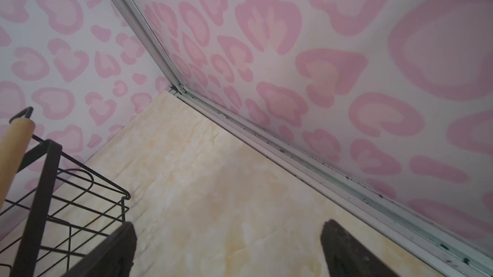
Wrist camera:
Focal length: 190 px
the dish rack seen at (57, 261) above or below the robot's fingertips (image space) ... below
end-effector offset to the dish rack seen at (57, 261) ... 28.8 cm left, 24.9 cm down, 13.0 cm forward
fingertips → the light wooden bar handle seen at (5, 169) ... 19.3 cm
